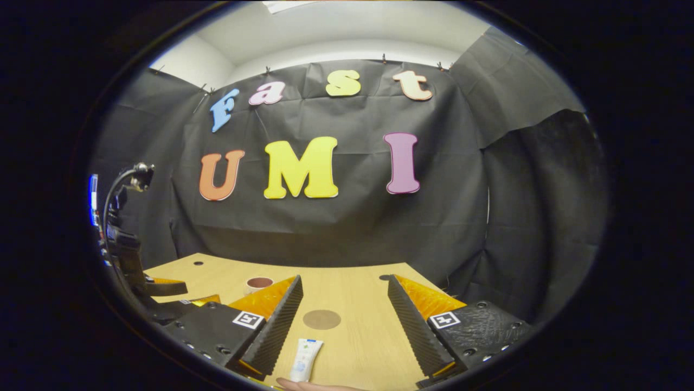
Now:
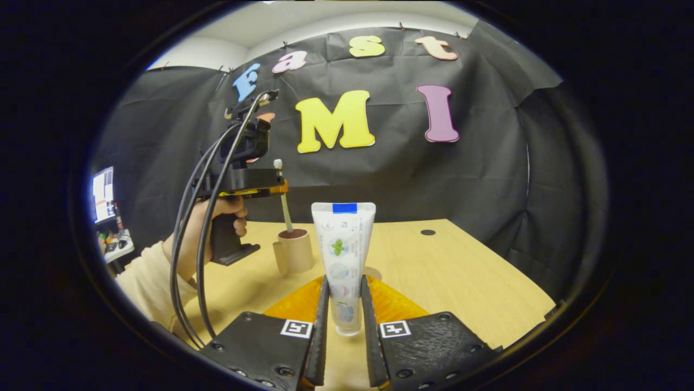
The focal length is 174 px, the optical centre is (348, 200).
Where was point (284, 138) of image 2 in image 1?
[252, 180]
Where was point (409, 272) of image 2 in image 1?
[365, 318]
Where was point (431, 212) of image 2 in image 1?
[390, 257]
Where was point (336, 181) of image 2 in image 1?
[299, 228]
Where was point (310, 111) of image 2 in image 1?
[279, 155]
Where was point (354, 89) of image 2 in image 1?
[323, 135]
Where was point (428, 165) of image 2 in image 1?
[388, 215]
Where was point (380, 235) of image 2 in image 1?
[340, 280]
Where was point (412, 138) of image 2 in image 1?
[373, 190]
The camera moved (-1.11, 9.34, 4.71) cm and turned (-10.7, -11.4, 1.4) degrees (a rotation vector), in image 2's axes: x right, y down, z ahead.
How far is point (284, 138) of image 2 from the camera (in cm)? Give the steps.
Same point in image 1: (252, 180)
Lens distortion: too large to triangulate
Estimated depth ≈ 74.6 cm
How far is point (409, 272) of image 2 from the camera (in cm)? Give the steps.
Same point in image 1: (365, 318)
Lens distortion: too large to triangulate
Estimated depth ≈ 35.2 cm
